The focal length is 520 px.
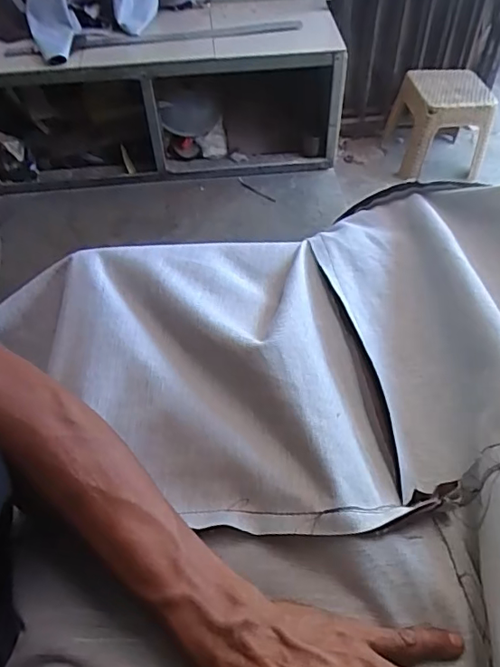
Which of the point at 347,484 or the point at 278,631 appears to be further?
the point at 347,484

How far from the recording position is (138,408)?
417 mm

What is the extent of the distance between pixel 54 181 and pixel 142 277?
1436mm

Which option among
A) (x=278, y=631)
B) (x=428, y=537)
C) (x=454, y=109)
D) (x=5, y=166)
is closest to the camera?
(x=278, y=631)

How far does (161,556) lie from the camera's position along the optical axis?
30.8cm

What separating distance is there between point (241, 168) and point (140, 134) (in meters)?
0.344

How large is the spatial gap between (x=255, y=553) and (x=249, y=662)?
0.080 m

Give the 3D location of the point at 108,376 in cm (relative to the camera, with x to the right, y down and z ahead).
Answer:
(-11.9, 3.6, 43.7)

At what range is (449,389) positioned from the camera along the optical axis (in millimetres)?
434

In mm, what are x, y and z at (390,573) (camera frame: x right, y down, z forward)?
(93, 160, 337)

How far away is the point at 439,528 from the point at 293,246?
1.034ft

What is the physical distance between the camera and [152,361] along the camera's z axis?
0.436m

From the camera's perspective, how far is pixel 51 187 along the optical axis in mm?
1761

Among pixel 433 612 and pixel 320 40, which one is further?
pixel 320 40

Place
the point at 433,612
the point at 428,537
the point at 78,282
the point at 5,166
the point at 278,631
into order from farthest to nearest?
the point at 5,166 > the point at 78,282 > the point at 428,537 > the point at 433,612 > the point at 278,631

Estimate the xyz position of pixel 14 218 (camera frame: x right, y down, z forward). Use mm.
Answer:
(-758, -368, 1718)

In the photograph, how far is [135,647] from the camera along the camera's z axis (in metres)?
0.311

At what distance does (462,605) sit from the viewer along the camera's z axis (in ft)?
1.110

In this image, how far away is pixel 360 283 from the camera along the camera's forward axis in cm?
53.6

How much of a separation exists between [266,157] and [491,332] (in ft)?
4.987

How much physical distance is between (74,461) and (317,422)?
0.169 meters

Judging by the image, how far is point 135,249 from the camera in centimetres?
55.1

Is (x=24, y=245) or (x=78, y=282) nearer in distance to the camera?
(x=78, y=282)
